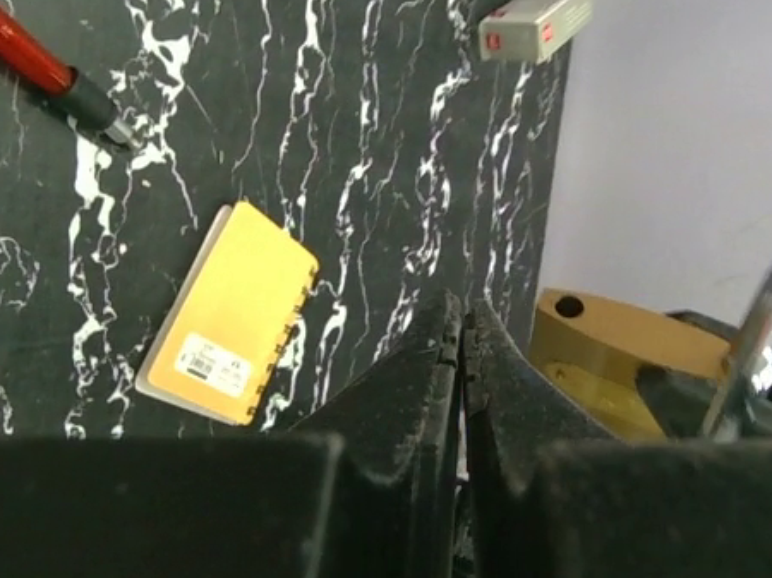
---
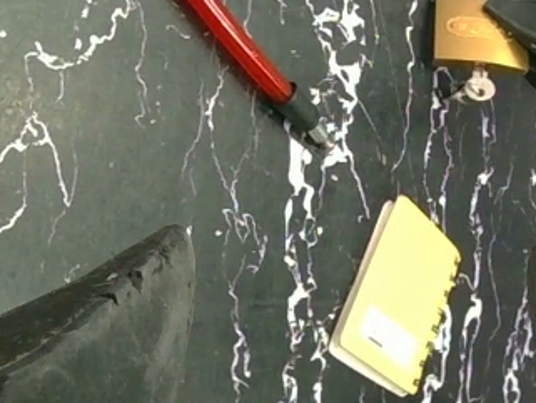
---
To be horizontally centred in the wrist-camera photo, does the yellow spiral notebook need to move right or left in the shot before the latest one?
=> right
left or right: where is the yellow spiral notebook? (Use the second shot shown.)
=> right
